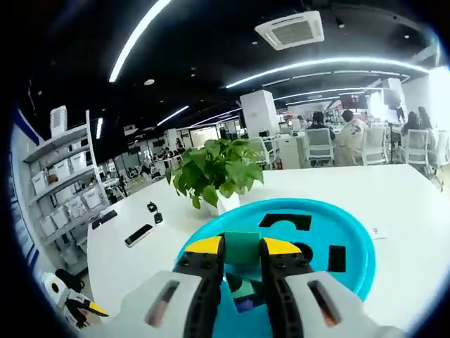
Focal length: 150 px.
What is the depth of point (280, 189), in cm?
70.2
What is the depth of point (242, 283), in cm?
9.9
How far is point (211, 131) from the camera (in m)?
5.204
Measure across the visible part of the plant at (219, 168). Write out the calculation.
Physical size ≈ 33.8 cm
Edges: (176, 190), (257, 151)
Size in pixels = √((257 - 176)² + (190 - 151)²) = 90 px
